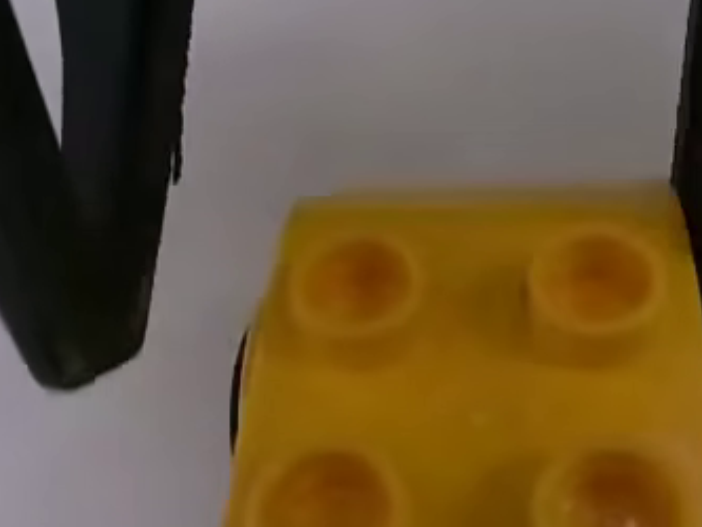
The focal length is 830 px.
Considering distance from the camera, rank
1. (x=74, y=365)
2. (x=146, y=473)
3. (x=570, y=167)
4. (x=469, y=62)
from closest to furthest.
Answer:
(x=74, y=365)
(x=146, y=473)
(x=570, y=167)
(x=469, y=62)

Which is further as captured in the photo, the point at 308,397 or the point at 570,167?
the point at 570,167

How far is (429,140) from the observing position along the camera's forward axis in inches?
6.01

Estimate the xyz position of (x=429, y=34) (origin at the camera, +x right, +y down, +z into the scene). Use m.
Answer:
(0.016, -0.047, 0.171)

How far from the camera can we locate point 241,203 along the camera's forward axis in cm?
15.1

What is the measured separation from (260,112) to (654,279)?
114 millimetres

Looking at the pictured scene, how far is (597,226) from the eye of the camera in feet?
0.22

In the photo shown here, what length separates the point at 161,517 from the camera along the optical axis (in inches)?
4.62

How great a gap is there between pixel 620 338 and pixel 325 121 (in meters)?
0.11

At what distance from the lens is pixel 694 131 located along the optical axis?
74 millimetres

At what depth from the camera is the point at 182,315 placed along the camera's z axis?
5.46 inches

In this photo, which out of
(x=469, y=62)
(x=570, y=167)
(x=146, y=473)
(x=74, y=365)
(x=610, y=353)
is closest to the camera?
(x=610, y=353)

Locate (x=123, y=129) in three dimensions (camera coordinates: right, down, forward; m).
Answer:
(-0.022, -0.013, 0.087)

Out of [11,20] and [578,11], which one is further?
[578,11]

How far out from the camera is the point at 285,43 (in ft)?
0.58

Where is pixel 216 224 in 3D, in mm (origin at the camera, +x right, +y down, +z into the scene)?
(-23, -7, 149)

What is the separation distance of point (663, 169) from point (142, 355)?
0.09m

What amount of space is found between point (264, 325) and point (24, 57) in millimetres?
29

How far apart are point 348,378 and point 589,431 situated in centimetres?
2.0

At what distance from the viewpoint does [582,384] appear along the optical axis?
6.2 centimetres

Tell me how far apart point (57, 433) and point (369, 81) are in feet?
0.28

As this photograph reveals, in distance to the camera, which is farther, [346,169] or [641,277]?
[346,169]

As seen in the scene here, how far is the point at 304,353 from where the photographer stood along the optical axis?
6.9 cm
